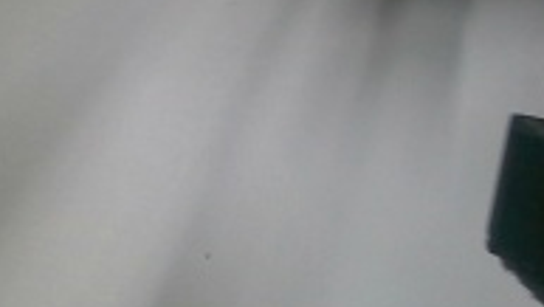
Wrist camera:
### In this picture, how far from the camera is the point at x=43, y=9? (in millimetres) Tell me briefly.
The point at x=43, y=9 sits 240 mm from the camera.

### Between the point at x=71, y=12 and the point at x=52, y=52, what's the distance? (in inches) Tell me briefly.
Measured point to point, the point at x=71, y=12 and the point at x=52, y=52 are 1.0 in apart.

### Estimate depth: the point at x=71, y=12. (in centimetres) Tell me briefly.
From the lens, the point at x=71, y=12 is about 24.4 cm away.

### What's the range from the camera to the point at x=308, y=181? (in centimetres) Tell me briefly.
From where the picture was taken, the point at x=308, y=181 is about 22.7 cm away.

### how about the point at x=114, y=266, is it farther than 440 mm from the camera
nope

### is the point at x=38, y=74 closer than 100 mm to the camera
nope

